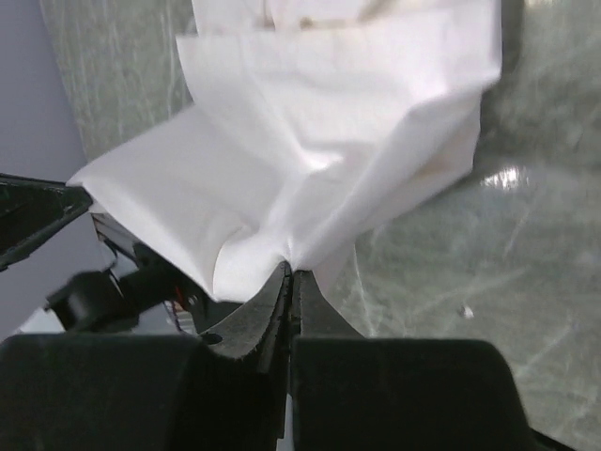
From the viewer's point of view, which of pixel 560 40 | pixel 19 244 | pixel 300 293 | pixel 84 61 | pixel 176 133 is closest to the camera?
pixel 300 293

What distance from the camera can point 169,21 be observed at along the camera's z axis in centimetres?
36.0

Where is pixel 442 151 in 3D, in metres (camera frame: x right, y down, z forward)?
(0.071, -0.038, 0.194)

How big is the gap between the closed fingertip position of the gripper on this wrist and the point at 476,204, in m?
0.13

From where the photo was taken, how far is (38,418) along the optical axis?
30mm

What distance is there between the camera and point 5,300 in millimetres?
664

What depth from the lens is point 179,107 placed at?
400 mm

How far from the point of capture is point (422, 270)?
26.2 cm

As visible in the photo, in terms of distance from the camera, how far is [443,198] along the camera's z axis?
23.2 cm

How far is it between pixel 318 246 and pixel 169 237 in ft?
0.40

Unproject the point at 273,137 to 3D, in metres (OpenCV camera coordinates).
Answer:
(-0.027, -0.067, 0.289)

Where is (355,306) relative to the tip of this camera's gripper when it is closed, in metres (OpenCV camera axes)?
(0.047, 0.054, 0.172)

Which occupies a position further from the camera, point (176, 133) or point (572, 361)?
point (176, 133)

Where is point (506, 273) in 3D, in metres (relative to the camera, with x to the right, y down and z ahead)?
(0.120, 0.030, 0.222)

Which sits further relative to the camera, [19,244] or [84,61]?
[84,61]

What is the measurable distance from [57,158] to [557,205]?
77.0 cm

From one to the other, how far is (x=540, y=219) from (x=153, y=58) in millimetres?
401

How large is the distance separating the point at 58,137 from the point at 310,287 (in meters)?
0.74

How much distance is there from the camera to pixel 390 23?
20.5 cm

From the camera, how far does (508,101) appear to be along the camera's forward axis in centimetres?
19.0

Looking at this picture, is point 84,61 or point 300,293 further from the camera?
point 84,61

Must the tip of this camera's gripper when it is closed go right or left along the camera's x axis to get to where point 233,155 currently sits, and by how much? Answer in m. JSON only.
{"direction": "left", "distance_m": 0.055}

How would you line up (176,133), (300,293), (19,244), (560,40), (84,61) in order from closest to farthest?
(300,293) → (560,40) → (19,244) → (176,133) → (84,61)

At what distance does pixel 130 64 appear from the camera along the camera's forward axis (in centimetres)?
44.1

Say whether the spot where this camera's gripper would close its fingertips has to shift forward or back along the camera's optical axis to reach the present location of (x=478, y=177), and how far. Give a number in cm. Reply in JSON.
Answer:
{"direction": "forward", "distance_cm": 6.4}

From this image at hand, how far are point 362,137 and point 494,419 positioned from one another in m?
0.22

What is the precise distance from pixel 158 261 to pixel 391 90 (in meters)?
0.46
